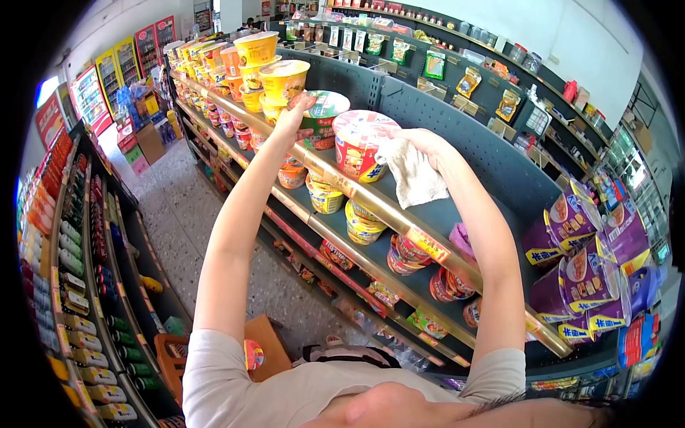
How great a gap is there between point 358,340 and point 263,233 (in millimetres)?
1060

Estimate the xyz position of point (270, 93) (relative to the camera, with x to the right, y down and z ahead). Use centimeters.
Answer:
(-21.4, -32.6, 47.9)

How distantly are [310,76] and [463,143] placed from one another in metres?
0.621

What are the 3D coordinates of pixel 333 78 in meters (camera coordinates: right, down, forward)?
(-0.067, -0.479, 0.645)

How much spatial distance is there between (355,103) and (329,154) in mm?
292

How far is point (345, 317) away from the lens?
1289mm

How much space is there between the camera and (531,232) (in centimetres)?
41.4

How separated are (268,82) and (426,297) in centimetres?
78.6

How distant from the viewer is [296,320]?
1316 millimetres

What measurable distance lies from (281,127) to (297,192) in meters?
0.457

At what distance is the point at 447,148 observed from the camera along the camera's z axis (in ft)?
1.080

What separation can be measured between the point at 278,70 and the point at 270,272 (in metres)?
1.365

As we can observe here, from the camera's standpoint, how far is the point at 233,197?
0.990 ft

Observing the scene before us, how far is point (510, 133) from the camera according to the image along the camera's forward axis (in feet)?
1.708

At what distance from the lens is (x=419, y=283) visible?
2.123 ft

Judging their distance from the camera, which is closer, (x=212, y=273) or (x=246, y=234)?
(x=212, y=273)

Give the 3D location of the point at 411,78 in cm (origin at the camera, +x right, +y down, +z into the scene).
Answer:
(53.4, -126.1, 165.3)

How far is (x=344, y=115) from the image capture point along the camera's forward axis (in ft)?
1.448

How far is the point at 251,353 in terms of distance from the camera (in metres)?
0.671
